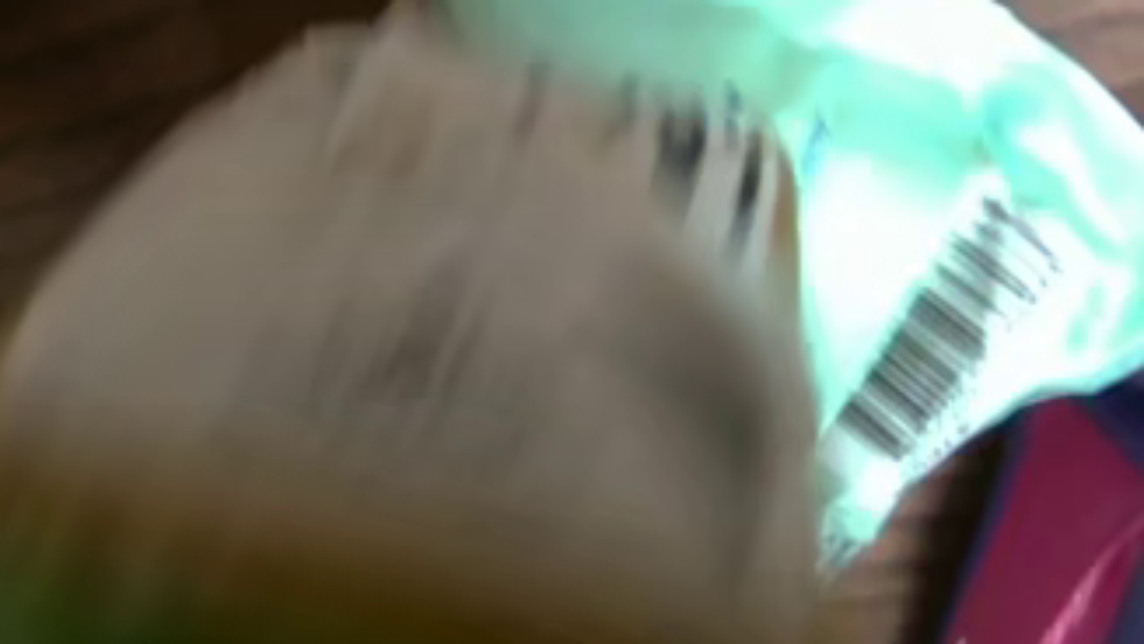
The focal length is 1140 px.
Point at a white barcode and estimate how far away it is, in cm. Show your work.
Location: (995, 274)
Edges: (881, 453), (1027, 222)
Size in the image = sqrt((1027 - 881)^2 + (453 - 222)^2) = 273 px
Real size: about 2.4 cm
Distance from the camera = focal length * real size / size in the image = 1140 * 2.4 / 273 = 10.0 cm
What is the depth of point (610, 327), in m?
0.081
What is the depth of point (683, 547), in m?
0.078
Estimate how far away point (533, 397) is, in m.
0.078
